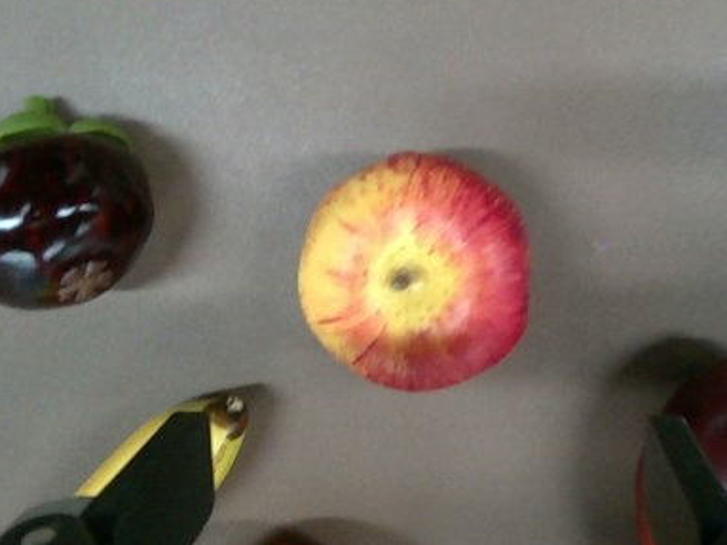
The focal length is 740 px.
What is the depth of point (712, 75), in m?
0.268
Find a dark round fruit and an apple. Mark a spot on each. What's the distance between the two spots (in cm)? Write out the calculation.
Dark round fruit: pixel (44, 221), depth ~ 22.1 cm
Apple: pixel (416, 245), depth ~ 21.0 cm
Difference in the image plane ~ 11.4 cm
Depth difference = 22.1 - 21.0 = 1.1 cm
Total distance = sqrt(difference in the image plane**2 + depth difference**2) = sqrt(11.4**2 + 1.1**2) = 11.5 cm
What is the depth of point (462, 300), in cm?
21.0
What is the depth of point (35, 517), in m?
0.106
